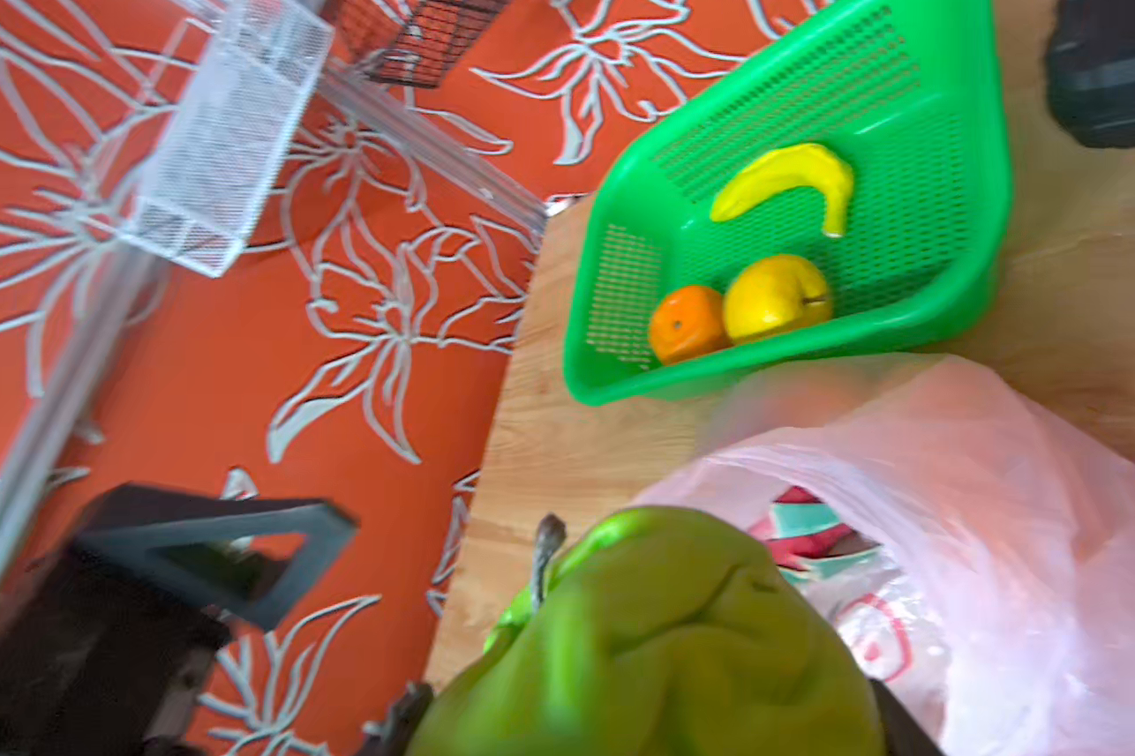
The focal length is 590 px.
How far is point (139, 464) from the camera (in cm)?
60.3
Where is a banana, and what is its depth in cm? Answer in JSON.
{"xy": [791, 183], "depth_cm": 52.3}
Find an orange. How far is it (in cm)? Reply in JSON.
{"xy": [685, 323], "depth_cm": 50.9}
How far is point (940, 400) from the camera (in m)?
0.274
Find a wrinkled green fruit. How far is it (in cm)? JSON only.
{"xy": [645, 730], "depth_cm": 6.4}
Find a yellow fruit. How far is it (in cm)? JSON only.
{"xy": [777, 298], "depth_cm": 41.4}
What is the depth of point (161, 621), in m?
0.195
